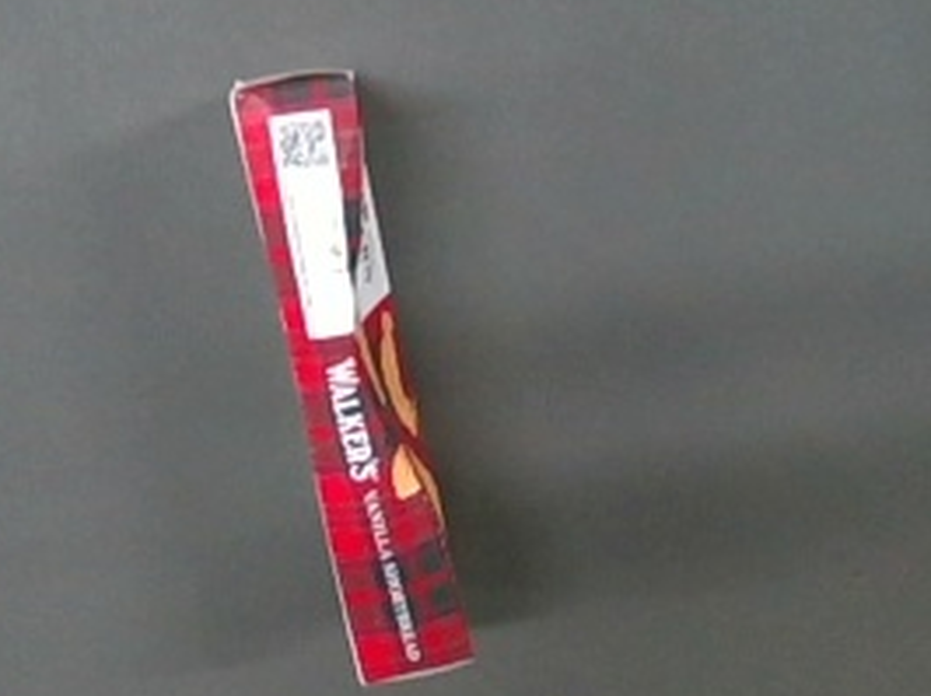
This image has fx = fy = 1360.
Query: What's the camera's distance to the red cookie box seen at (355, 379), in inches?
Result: approx. 17.8 inches
